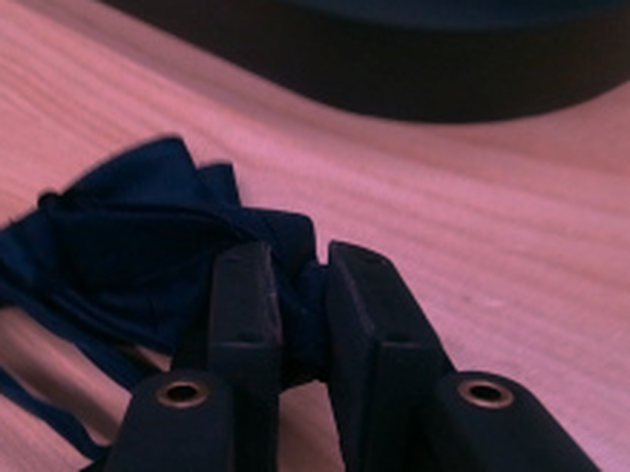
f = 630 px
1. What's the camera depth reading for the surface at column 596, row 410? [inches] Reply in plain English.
The camera is 4.9 inches from the surface at column 596, row 410.
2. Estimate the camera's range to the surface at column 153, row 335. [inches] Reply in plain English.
I'd say 4.7 inches.
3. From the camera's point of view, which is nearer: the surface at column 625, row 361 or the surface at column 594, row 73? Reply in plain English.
Looks like the surface at column 625, row 361.
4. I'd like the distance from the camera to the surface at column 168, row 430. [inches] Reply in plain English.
Looks like 2.4 inches.
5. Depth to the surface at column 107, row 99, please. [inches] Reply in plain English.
Estimated at 7.0 inches.
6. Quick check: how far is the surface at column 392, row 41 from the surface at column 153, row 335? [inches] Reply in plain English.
Just about 3.3 inches.
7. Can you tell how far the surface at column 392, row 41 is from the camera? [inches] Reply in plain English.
Roughly 5.7 inches.
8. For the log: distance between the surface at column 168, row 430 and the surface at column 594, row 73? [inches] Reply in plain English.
About 5.5 inches, straight-line.
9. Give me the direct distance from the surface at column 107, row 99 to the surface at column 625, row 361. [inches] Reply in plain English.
I'd say 5.7 inches.
